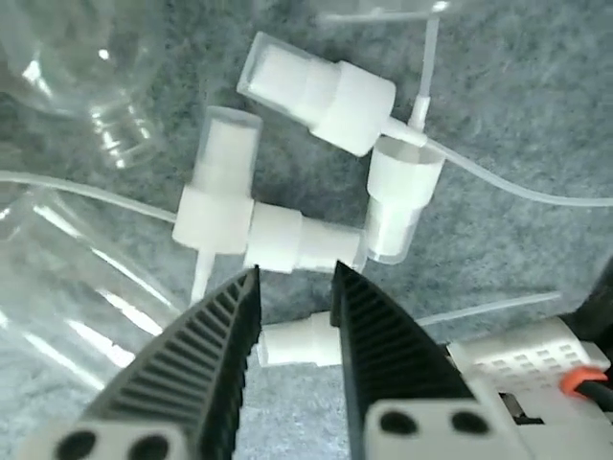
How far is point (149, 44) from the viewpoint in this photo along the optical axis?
0.417 feet

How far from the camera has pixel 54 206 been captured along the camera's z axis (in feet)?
0.496

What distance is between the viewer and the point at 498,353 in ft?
0.661

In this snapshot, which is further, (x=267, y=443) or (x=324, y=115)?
(x=267, y=443)

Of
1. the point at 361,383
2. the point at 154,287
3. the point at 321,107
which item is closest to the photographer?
the point at 361,383

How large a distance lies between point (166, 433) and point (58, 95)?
10.9 centimetres

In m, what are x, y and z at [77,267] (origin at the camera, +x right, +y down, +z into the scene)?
(-0.088, 0.013, 0.167)

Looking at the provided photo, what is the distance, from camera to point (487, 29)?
13.6 centimetres

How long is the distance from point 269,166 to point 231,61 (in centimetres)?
3.7

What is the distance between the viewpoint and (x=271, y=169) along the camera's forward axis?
6.07 inches

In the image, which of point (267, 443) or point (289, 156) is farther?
point (267, 443)

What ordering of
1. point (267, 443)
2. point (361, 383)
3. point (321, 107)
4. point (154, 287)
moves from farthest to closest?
1. point (267, 443)
2. point (154, 287)
3. point (321, 107)
4. point (361, 383)

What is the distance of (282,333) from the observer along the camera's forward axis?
0.190 metres

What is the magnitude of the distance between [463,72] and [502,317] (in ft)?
0.411

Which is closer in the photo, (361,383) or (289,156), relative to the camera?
(361,383)

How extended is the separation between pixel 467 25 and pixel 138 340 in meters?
0.179

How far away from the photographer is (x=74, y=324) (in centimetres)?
18.4

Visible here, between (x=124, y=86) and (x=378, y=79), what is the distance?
78 mm

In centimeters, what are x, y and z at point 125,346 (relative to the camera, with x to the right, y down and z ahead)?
(-8.1, 5.1, 19.6)

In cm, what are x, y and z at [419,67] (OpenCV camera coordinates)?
(3.7, -5.4, 14.1)

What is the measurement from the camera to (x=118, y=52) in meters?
0.127

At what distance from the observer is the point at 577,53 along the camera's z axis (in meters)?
0.143

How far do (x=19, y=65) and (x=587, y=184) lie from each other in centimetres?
20.6
